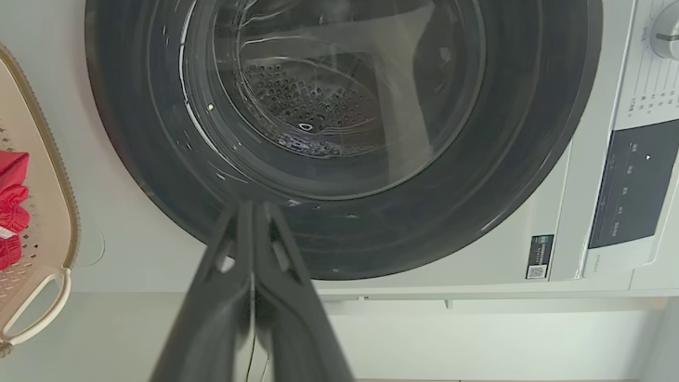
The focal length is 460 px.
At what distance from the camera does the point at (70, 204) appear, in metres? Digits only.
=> 0.48
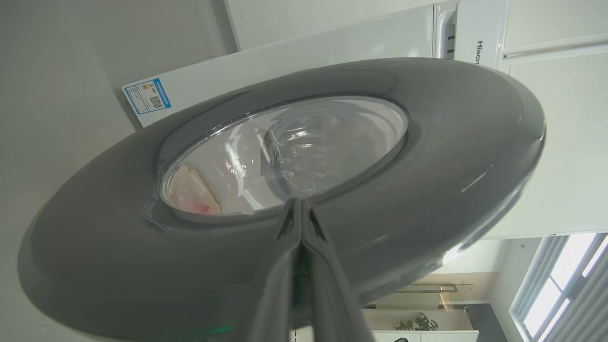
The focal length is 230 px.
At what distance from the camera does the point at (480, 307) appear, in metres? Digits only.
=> 3.50
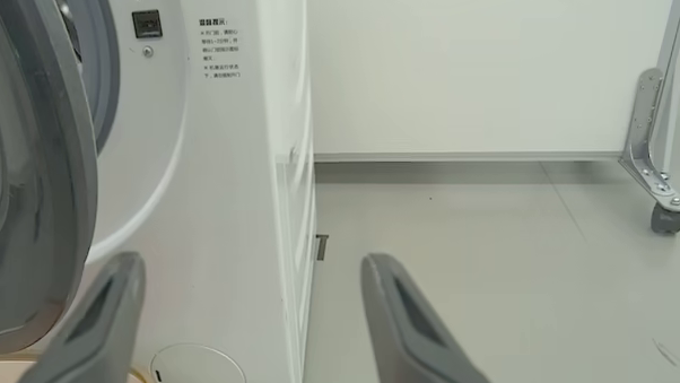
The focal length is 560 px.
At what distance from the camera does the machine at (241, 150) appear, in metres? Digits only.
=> 0.46
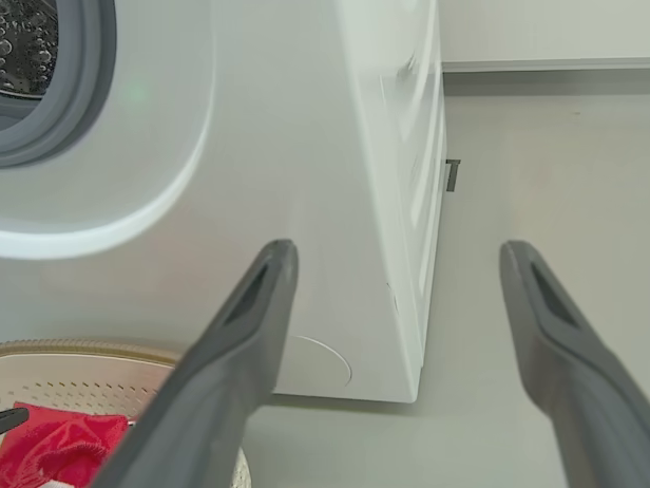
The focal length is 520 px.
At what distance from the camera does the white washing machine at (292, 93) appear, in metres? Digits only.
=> 0.29
